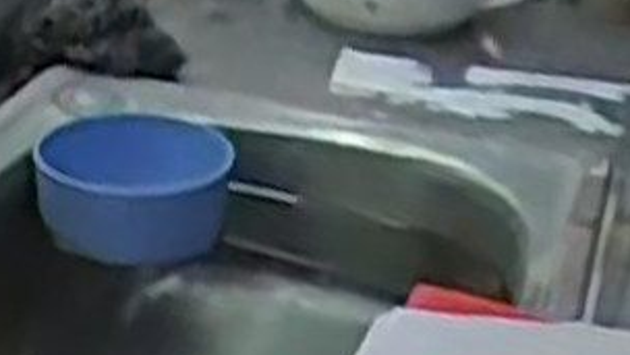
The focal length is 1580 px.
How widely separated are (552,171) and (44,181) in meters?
0.289

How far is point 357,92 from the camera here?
3.246ft

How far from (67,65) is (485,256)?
0.937 feet

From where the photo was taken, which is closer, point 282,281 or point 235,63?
point 282,281

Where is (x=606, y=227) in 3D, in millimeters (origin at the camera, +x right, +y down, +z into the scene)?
(155, 26, 852)

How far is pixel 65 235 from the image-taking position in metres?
0.875

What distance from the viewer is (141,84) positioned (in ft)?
3.152

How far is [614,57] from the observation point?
1.134 m

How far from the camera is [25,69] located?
3.228 ft

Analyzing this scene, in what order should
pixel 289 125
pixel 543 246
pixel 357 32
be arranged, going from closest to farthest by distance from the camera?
pixel 543 246 → pixel 289 125 → pixel 357 32

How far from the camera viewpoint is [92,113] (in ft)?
3.081

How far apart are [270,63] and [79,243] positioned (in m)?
0.320

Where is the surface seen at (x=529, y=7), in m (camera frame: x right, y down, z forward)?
(0.155, -0.123, 1.147)

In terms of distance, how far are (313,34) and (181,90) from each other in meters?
0.199

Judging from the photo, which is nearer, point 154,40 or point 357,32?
point 154,40

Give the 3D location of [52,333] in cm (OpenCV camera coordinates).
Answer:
(-16.4, 9.8, 98.8)

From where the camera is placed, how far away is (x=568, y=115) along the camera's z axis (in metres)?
1.002

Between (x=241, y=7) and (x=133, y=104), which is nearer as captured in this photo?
(x=133, y=104)

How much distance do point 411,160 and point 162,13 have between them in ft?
0.953

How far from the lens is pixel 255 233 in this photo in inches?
37.10

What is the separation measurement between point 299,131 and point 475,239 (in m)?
0.128

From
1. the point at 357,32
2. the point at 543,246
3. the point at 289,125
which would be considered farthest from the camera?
the point at 357,32

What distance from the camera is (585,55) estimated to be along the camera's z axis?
111.6 centimetres
